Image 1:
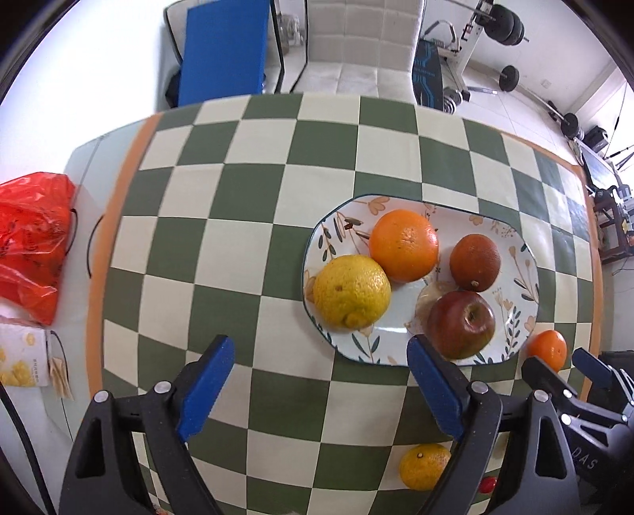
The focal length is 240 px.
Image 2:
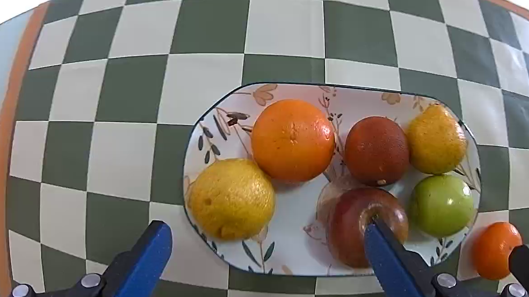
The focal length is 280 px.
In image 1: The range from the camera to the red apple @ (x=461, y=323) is 168 mm.
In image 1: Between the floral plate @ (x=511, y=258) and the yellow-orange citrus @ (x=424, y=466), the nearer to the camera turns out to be the yellow-orange citrus.
